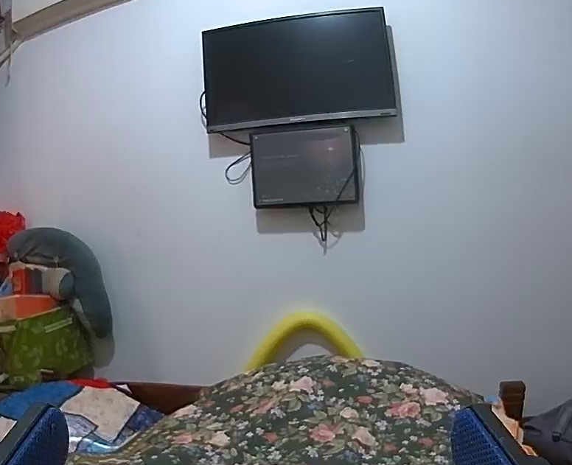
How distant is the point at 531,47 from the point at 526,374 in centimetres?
129.9

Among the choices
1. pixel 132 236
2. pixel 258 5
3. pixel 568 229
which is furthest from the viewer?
pixel 132 236

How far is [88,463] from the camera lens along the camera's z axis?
585 mm

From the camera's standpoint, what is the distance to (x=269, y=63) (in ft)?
5.461

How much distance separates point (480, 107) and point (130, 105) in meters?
1.443

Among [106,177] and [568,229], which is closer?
[568,229]

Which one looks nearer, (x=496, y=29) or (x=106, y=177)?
(x=496, y=29)

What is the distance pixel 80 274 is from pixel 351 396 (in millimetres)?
1413

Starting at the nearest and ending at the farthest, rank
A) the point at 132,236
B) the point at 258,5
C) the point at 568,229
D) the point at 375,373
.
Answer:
the point at 375,373 → the point at 568,229 → the point at 258,5 → the point at 132,236

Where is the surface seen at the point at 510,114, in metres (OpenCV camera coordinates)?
(0.856, -0.467, 1.559)

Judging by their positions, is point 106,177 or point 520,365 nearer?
point 520,365

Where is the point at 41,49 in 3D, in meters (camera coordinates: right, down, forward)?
(-1.221, -0.974, 1.969)

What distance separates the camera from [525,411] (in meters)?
1.599

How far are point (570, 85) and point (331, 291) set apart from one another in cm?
129.4

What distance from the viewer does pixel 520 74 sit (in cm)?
153.8

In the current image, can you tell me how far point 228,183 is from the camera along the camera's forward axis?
5.897 feet

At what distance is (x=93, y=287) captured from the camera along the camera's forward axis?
5.967 ft

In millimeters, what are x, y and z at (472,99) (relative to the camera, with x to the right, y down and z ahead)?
(709, -515, 1587)

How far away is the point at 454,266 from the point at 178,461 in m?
1.310

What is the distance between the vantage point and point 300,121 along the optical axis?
1.660 metres

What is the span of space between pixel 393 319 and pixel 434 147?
0.667 m

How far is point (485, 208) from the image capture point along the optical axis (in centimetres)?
160.0

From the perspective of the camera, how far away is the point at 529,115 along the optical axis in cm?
154.3
